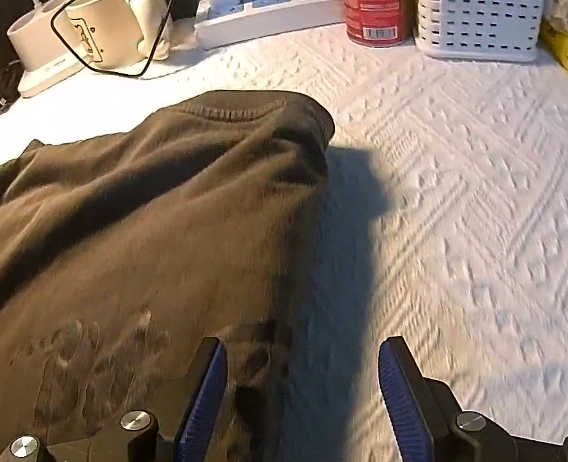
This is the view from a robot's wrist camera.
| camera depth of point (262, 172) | 17 centimetres |
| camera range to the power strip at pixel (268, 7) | 30 centimetres |
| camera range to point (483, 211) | 18 centimetres |
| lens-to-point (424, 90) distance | 24 centimetres |
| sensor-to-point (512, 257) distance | 16 centimetres |
